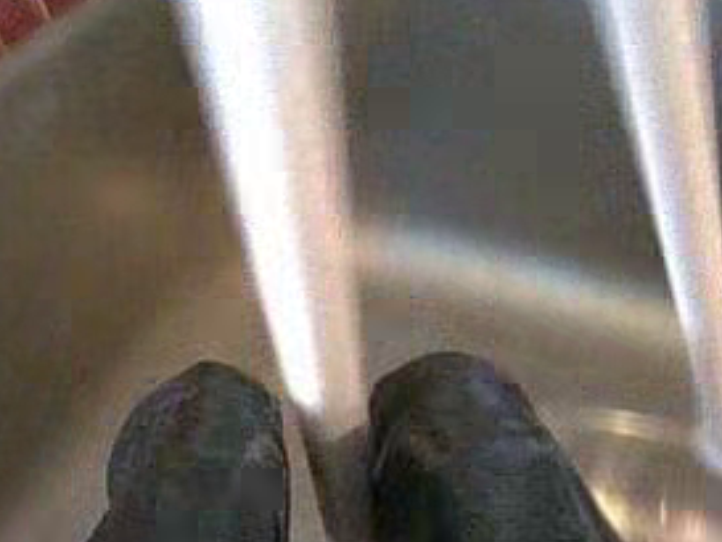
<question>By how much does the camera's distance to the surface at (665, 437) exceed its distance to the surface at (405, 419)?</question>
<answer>Approx. 18.4 cm</answer>
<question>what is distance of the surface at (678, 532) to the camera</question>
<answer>Approx. 26.3 cm</answer>
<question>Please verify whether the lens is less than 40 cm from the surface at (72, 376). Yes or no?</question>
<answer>Yes</answer>
